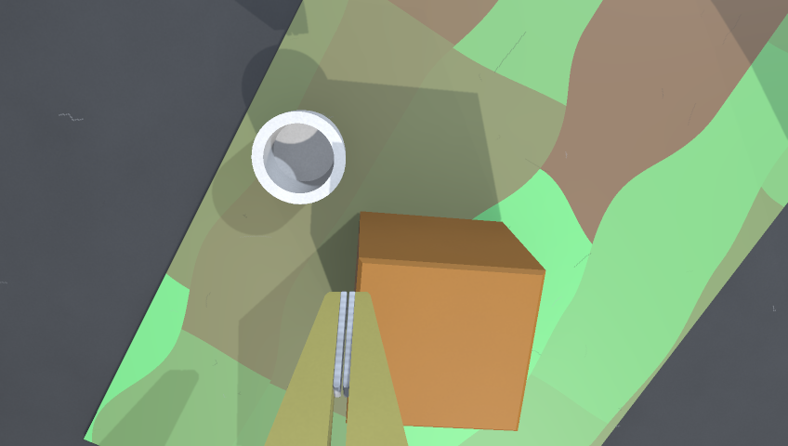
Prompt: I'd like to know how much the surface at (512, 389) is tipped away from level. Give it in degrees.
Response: 0

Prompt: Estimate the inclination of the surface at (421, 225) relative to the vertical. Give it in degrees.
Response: 0

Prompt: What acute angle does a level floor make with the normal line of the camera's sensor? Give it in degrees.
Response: 74

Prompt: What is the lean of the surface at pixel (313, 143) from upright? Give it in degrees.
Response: 90

